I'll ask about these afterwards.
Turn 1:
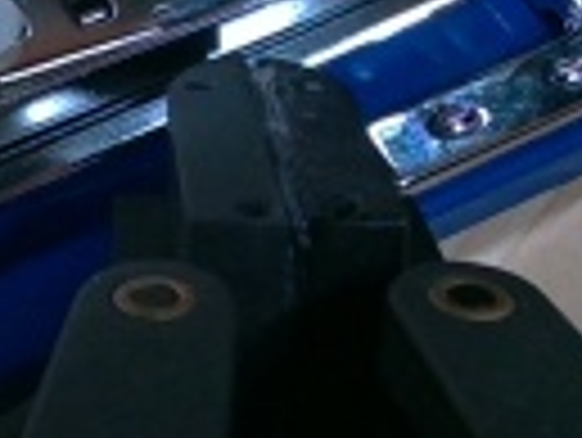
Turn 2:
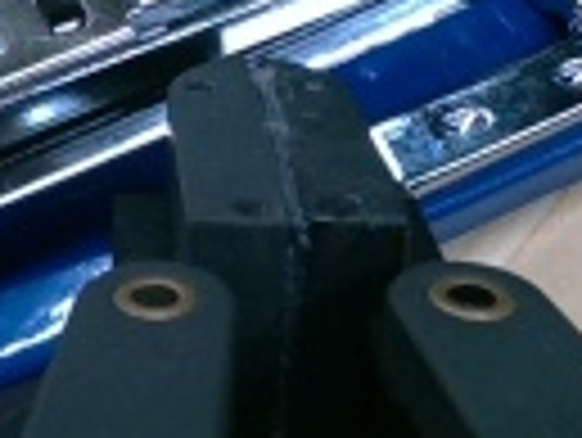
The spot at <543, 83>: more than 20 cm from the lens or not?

No.

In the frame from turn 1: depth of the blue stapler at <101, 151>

9.4 cm.

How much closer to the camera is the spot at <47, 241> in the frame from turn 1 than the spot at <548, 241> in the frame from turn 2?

3.6 cm.

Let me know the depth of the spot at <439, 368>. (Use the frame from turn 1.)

6.6 cm.

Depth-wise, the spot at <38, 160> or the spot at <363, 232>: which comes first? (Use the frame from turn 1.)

The spot at <363, 232>.

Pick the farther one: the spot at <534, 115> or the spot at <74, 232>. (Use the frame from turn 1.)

The spot at <534, 115>.

